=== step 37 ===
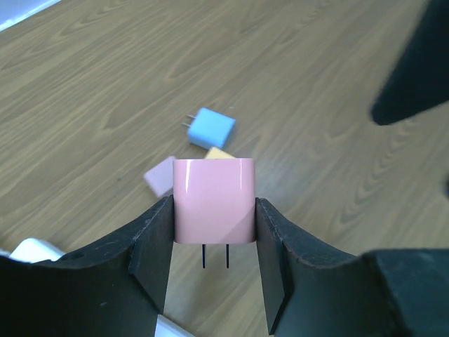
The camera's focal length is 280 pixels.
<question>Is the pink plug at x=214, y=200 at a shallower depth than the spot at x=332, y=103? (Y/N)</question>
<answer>Y</answer>
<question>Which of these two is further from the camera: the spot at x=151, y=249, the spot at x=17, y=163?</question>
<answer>The spot at x=17, y=163</answer>
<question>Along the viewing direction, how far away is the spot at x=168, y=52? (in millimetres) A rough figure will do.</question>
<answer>386 mm</answer>
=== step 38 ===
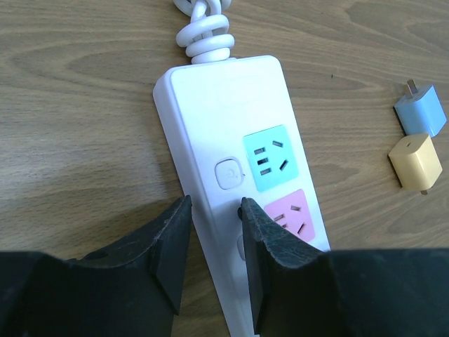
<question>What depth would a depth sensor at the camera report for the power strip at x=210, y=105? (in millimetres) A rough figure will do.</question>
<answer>146 mm</answer>
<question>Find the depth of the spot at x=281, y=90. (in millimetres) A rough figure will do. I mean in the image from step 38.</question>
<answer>170 mm</answer>
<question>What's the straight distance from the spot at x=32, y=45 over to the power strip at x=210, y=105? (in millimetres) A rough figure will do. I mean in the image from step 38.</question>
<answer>92 mm</answer>
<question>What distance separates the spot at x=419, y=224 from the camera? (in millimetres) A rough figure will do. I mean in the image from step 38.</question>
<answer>297 mm</answer>
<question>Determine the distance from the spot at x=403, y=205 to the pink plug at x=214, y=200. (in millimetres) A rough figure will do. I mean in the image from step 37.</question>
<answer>273 mm</answer>
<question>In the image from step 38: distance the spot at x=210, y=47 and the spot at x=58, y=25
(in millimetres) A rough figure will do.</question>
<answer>79 mm</answer>
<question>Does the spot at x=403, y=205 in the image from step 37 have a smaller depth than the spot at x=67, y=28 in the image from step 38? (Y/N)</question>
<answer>N</answer>
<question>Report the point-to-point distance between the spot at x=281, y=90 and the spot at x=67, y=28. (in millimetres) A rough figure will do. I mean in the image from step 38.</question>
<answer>123 mm</answer>
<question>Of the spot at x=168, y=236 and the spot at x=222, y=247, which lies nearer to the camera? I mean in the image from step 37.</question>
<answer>The spot at x=168, y=236</answer>
